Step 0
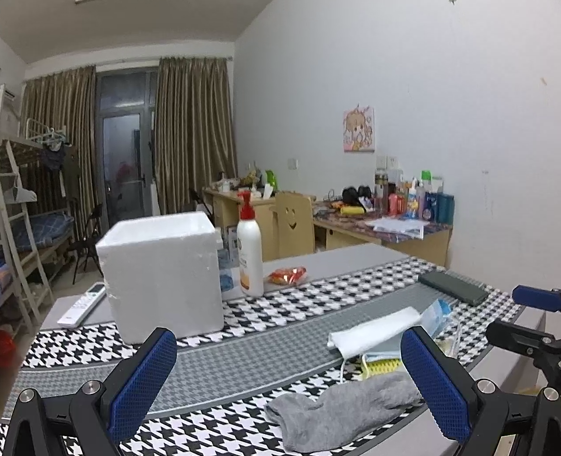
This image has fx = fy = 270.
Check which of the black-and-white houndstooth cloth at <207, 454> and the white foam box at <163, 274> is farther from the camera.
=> white foam box
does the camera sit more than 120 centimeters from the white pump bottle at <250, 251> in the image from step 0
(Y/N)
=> N
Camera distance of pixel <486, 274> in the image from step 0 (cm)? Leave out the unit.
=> 101.6
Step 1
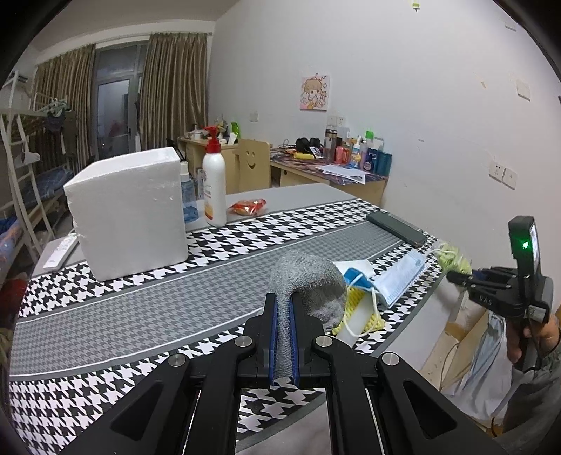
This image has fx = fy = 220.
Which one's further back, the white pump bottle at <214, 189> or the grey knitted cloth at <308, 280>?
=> white pump bottle
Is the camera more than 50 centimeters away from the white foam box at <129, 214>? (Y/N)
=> N
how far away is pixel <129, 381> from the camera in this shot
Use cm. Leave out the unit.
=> 14.1
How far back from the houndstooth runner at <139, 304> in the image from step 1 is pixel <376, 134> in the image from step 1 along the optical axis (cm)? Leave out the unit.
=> 90.9
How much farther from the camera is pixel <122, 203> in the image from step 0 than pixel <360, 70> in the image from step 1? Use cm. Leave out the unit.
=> 244.4
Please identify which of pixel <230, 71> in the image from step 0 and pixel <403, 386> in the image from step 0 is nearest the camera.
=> pixel <403, 386> in the image from step 0
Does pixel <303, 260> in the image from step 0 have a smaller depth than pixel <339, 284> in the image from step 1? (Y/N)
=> N
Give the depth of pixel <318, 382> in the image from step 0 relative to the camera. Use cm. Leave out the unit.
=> 28.2
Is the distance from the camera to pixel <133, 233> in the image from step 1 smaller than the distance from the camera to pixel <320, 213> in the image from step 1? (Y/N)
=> Y
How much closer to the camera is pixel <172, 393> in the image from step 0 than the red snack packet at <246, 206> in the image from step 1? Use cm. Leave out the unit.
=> 21.3
